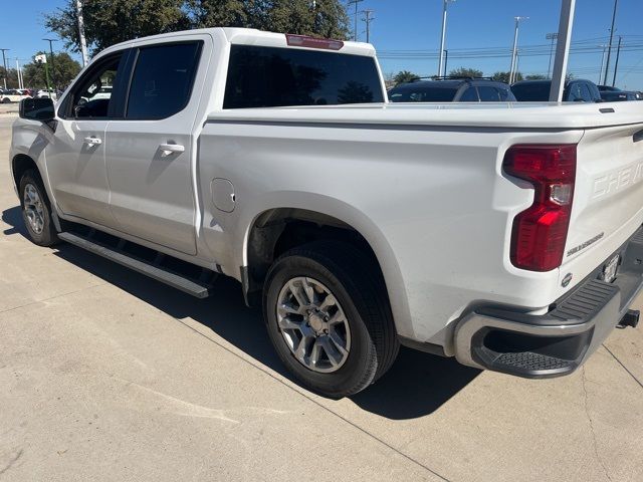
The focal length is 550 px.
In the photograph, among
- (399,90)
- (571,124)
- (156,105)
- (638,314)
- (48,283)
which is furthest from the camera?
(399,90)

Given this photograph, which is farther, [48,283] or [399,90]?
[399,90]

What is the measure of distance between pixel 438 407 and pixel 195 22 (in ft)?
62.9

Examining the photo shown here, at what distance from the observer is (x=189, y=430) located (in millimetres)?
2877

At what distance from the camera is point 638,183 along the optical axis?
295 centimetres

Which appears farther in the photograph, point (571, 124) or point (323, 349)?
point (323, 349)

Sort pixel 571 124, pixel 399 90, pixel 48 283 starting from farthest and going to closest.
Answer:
1. pixel 399 90
2. pixel 48 283
3. pixel 571 124

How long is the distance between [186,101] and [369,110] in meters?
1.47

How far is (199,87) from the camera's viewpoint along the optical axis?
3.52 metres

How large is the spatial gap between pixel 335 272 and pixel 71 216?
11.4 ft

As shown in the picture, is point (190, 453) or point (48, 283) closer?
point (190, 453)

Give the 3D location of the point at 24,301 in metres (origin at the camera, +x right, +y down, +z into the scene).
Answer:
(-2.47, 0.51, 4.55)

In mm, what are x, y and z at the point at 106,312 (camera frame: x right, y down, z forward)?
(-1690, 566, 4316)

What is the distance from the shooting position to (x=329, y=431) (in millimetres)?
2871

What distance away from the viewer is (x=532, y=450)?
271cm

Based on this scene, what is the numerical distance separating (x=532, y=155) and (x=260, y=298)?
6.92 ft

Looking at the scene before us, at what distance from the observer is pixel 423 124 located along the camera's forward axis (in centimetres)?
235

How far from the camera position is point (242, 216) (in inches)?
126

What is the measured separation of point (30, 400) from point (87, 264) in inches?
103

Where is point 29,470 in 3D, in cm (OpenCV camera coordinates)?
(-137, 108, 258)

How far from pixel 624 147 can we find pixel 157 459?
2.68 metres

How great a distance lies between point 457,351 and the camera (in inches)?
96.0

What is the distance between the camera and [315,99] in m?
4.21
